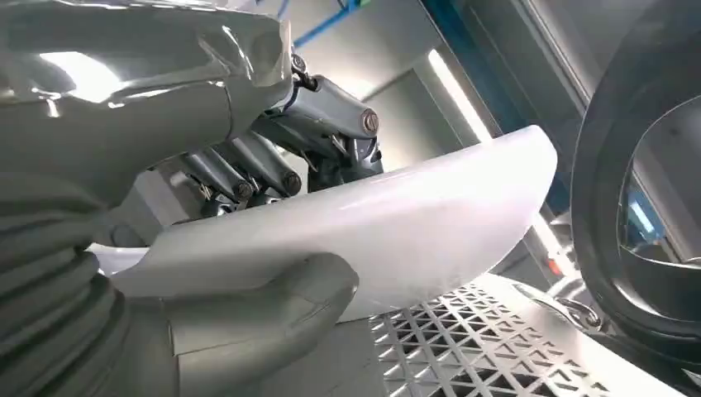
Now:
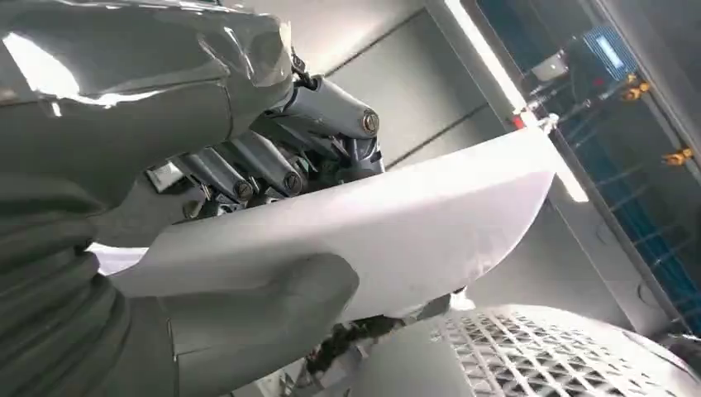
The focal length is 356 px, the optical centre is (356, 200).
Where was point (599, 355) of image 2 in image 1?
[486, 304]
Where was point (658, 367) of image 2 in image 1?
[528, 309]
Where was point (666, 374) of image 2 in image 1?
[533, 313]
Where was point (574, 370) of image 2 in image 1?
[461, 319]
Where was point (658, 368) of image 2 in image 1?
[528, 310]
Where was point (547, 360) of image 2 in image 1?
[442, 312]
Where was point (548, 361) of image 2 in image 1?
[443, 313]
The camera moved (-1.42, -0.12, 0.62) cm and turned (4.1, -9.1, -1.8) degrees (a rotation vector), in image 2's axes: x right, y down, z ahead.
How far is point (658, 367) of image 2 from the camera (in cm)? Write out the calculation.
Match in image 1: (528, 309)
Lens distortion: small
With the camera's turn undone = (528, 309) rotated by (-4.1, 9.1, 1.8) degrees = (606, 357)
Disparity in x = 606 − 658 = -52 px
Pixels from centre = 606 − 356 = 250 px
Depth = (focal length × move right − pixels from centre × move ahead) ÷ disparity = (356 × (-1.42) − 250 × 0.62) ÷ (-52) = (-505.52 − 155) ÷ (-52) = -660.52 ÷ (-52) = 12.7 cm
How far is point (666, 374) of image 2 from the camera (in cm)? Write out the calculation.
Match in image 1: (533, 313)
Lens distortion: small
With the camera's turn undone = (533, 313) rotated by (-4.1, 9.1, 1.8) degrees = (612, 362)
Disparity in x = 612 − 666 = -54 px
Pixels from centre = 612 − 356 = 256 px
Depth = (focal length × move right − pixels from centre × move ahead) ÷ disparity = (356 × (-1.42) − 256 × 0.62) ÷ (-54) = (-505.52 − 158.72) ÷ (-54) = -664.24 ÷ (-54) = 12.3 cm
